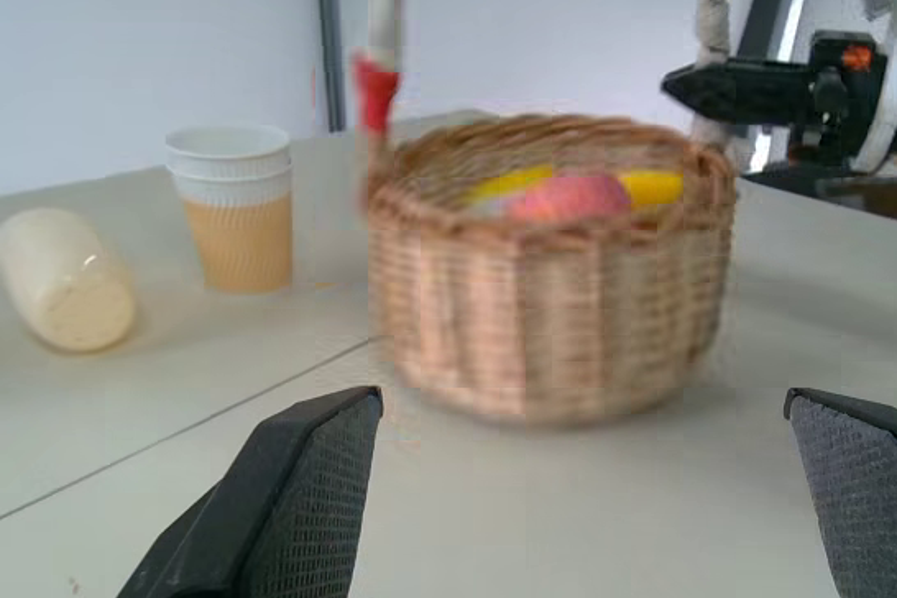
Guess the length of the paper cup @ (235, 206). No need to be exact. Tell me briefly. Maybe 11 cm.
